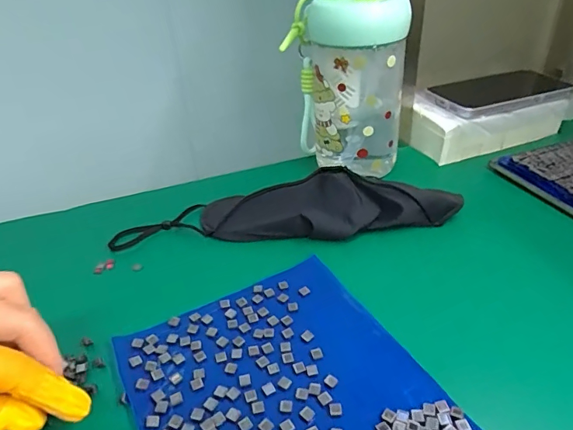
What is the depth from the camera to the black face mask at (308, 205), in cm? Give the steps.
Opposite edges: (124, 229), (455, 214)
Physical span across the line of sight ≈ 27.9 cm
Span in pixels = √((455 - 124)² + (229 - 214)²) = 331 px
Focal length ≈ 430 px
Distance = focal length · physical span / span in pixels = 430 · 27.9 / 331 = 36.2 cm
